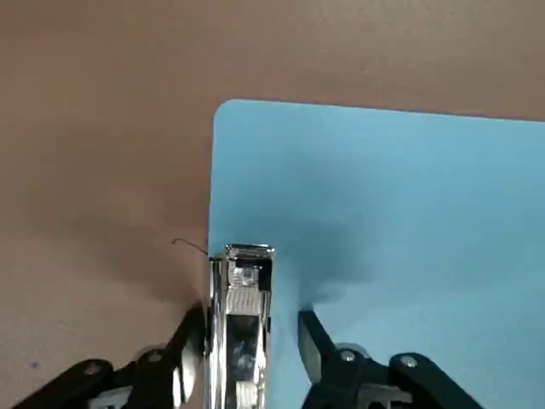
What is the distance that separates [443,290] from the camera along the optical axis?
0.151 metres

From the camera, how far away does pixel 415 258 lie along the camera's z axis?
0.487ft

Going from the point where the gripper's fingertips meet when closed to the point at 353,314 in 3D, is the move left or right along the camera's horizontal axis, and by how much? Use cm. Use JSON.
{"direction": "right", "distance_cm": 4.6}

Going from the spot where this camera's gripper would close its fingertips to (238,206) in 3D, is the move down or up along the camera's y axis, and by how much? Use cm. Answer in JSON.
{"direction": "up", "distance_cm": 5.4}

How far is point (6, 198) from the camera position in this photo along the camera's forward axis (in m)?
0.141

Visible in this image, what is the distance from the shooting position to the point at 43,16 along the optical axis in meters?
0.130

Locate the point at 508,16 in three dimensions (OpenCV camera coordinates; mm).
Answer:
(94, -76, 132)

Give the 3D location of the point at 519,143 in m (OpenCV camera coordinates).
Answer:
(0.106, -0.027, 0.140)

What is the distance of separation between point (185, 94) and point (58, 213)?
0.076 metres

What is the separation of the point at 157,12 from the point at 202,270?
0.355 ft

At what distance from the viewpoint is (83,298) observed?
0.490 feet

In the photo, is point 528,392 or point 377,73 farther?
point 528,392

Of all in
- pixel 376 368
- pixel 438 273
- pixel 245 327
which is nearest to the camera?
pixel 376 368

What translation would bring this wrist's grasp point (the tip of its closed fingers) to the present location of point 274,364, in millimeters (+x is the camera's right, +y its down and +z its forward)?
(9, 21, 0)

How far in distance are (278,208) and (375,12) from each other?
8.9 cm

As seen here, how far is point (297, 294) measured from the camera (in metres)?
0.150

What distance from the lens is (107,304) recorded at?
0.150m

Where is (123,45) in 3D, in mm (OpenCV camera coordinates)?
(-60, -65, 132)

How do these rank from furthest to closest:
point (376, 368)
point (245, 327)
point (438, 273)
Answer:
point (438, 273), point (245, 327), point (376, 368)

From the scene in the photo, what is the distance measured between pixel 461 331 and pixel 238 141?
0.135 m

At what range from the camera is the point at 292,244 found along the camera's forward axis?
0.480 ft

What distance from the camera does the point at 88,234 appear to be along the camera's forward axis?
144mm

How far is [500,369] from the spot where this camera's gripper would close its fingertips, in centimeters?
12.0

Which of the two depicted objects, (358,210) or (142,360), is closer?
(142,360)

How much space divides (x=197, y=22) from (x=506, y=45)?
0.126 meters

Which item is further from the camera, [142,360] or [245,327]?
[245,327]

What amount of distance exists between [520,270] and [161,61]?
182 mm
